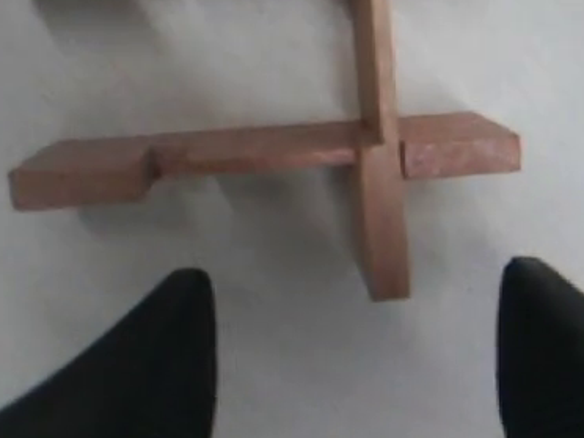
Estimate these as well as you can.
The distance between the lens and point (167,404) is 9.5cm.
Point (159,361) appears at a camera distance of 9.1cm.
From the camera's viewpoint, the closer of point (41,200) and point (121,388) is point (121,388).
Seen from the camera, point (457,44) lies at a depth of 13.6cm.
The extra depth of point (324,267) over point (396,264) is 2.3cm.
